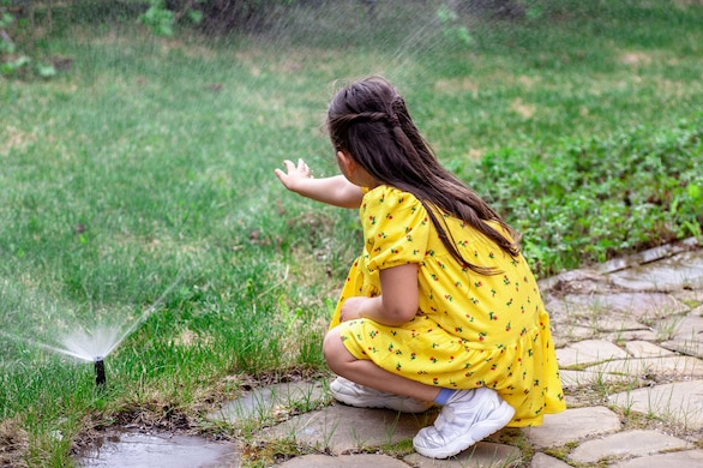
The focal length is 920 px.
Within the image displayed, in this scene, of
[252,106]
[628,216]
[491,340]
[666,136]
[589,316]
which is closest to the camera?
[491,340]

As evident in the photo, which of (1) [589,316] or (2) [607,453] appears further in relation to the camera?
(1) [589,316]

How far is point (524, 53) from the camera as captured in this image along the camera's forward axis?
9635 mm

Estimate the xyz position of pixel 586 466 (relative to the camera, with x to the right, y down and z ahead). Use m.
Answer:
(0.62, 0.61, 2.42)

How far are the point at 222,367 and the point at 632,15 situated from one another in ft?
32.2

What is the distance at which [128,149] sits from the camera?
5.87 metres

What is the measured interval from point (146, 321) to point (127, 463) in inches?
39.9

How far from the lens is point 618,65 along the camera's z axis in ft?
30.8

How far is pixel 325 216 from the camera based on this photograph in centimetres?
452

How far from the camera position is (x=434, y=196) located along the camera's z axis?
2.45 m

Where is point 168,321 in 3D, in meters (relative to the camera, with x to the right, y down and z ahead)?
(-0.68, 0.32, 3.41)

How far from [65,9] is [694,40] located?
6.76 metres

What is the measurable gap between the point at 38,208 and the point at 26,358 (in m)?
1.87

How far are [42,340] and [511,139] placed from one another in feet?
13.5

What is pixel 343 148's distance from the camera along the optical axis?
8.19ft

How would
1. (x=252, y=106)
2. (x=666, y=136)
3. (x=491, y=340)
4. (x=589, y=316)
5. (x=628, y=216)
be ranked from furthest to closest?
1. (x=252, y=106)
2. (x=666, y=136)
3. (x=628, y=216)
4. (x=589, y=316)
5. (x=491, y=340)

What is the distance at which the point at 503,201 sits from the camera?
4894 millimetres

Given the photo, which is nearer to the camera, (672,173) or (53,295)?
(53,295)

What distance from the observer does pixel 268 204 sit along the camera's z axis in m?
4.76

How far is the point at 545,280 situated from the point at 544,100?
13.6 ft

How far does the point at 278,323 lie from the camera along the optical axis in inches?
131

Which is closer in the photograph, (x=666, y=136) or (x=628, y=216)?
(x=628, y=216)

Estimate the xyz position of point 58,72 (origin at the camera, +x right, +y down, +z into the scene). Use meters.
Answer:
(-2.54, -1.40, 7.99)
